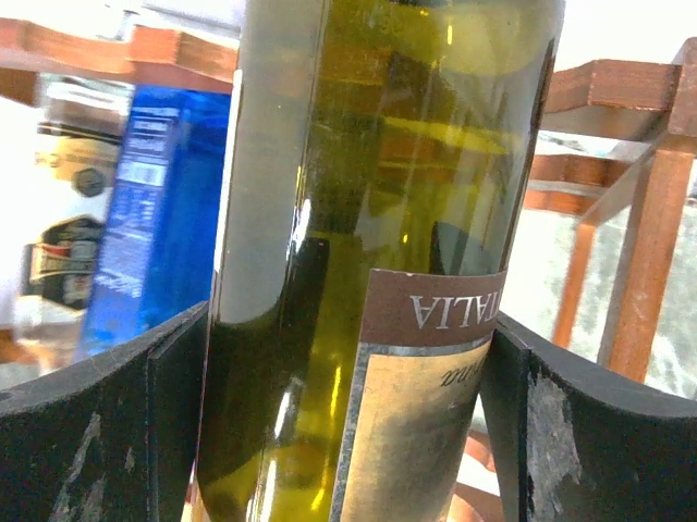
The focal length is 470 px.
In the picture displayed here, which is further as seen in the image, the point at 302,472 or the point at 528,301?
the point at 528,301

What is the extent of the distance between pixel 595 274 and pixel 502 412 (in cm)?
30.6

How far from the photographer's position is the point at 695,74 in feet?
0.438

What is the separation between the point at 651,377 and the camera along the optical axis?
35.5cm

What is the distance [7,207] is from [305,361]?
395 millimetres

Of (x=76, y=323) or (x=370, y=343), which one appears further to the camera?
(x=76, y=323)

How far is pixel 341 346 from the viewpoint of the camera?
0.095 meters

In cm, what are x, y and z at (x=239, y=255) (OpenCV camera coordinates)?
(-2.3, -0.1, 10.1)

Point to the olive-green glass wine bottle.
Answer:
(376, 163)

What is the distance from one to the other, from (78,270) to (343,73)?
0.311m

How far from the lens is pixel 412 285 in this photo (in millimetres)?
93

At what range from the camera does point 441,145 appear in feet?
0.292

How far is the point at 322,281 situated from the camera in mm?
93

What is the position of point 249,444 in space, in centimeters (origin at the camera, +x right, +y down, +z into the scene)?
(-2.2, 4.0, 10.5)

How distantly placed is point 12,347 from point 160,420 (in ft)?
1.175

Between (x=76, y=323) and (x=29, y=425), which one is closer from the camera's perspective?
(x=29, y=425)

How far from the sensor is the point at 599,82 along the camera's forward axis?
0.148 m

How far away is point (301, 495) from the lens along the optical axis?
10.3 centimetres
